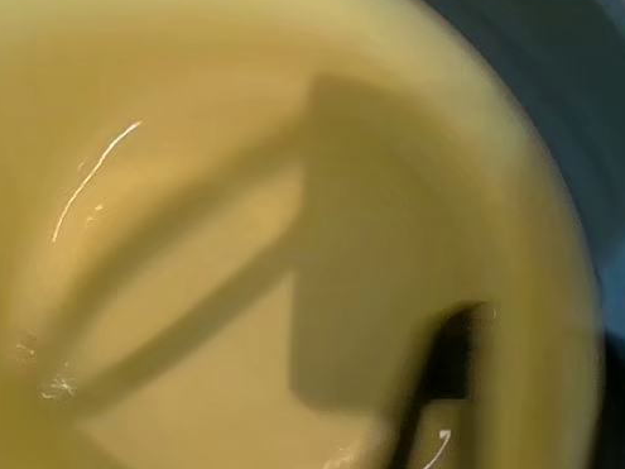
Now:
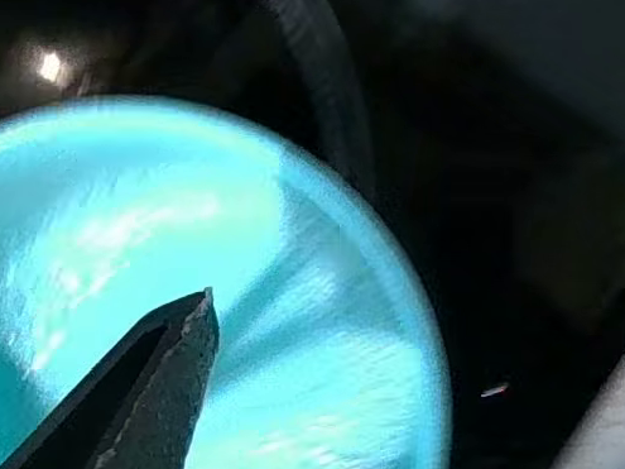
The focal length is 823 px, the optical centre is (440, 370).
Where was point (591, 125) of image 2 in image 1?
out of view
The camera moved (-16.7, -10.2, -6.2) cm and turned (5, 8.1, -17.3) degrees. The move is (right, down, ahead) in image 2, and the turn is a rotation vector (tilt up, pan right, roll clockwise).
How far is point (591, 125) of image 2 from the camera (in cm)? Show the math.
Same point in image 1: out of view, so can't triangulate
Estimated depth ≈ 18.3 cm
